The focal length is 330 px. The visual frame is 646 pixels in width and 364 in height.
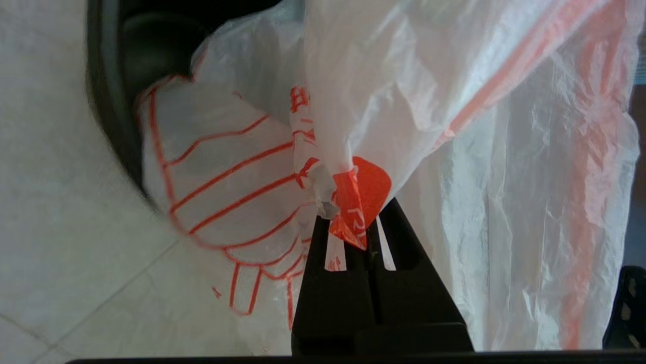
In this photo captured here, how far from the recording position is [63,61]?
1.144ft

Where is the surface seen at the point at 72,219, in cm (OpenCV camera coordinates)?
(-28.5, 3.7, 37.1)

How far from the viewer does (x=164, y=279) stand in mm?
457

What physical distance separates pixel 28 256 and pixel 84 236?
2.00 inches

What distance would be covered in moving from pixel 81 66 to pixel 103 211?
0.165m

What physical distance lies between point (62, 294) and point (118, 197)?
0.125 m

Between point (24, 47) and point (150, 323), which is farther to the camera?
point (150, 323)

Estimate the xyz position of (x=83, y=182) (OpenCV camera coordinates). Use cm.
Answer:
(-27.4, -0.6, 37.2)

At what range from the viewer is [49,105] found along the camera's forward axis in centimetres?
34.5

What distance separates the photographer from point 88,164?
0.373 m

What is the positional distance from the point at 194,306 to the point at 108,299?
0.120m

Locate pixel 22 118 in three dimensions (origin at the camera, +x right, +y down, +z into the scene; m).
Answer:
(-0.305, -0.070, 0.331)

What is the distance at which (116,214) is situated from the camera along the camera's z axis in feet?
1.316

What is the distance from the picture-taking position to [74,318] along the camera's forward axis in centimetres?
39.0

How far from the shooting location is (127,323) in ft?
1.421

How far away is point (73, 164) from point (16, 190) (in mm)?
54

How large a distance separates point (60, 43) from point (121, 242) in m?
0.233

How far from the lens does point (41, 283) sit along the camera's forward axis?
0.362 m

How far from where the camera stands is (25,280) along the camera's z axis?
1.157ft

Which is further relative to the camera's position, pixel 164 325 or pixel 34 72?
pixel 164 325
